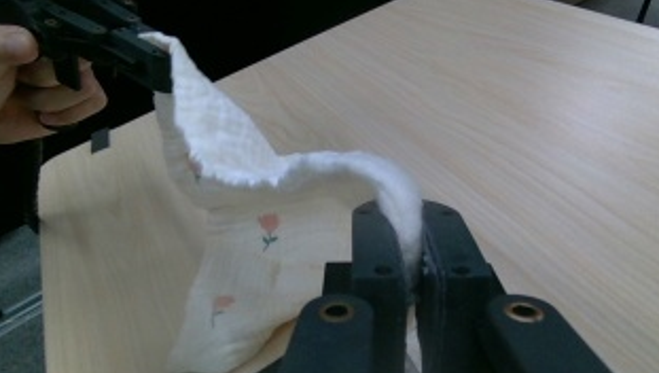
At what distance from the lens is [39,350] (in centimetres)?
121.6

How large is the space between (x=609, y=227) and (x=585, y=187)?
0.039 metres

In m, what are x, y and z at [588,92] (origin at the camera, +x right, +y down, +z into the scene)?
(0.226, -0.082, 0.390)

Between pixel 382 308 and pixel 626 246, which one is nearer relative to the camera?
pixel 382 308

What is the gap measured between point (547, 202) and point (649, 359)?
122 millimetres

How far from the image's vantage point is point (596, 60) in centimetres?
42.2

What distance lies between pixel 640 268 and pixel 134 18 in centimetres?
34.4

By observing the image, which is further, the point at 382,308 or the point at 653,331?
the point at 653,331

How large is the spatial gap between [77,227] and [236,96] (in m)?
0.222

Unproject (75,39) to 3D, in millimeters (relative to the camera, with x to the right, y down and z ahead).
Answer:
(-146, -84, 279)

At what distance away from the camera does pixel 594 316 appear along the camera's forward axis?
0.797ft

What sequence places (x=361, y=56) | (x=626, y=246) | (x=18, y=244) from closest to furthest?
(x=626, y=246) < (x=361, y=56) < (x=18, y=244)

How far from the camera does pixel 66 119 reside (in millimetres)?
345

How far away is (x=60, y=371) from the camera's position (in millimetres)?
314

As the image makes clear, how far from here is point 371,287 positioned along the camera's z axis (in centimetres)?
7.5

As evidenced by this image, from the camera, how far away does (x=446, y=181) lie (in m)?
0.355

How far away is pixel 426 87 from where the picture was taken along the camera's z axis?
46.1cm

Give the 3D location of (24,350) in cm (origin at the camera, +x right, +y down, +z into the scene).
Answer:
(-79.4, 43.0, 123.2)

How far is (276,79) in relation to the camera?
55.7 centimetres

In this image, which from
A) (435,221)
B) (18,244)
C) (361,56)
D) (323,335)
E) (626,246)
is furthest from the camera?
(18,244)

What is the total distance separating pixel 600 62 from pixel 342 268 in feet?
1.426

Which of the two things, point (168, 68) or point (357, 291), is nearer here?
point (357, 291)

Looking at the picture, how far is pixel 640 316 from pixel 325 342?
250 millimetres
